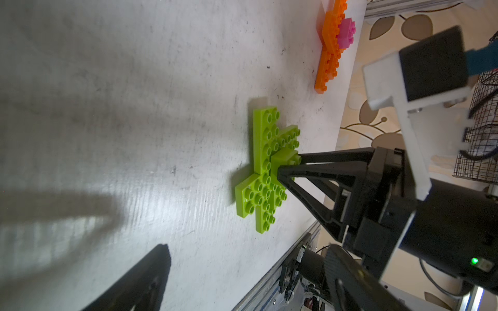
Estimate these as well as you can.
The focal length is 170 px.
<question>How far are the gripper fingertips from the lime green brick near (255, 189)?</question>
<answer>About 8.4 cm from the lime green brick near (255, 189).</answer>
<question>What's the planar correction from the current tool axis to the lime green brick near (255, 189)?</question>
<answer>The sideways and vertical offset from the gripper's axis to the lime green brick near (255, 189) is 0.7 cm to the right and 2.1 cm down.</answer>
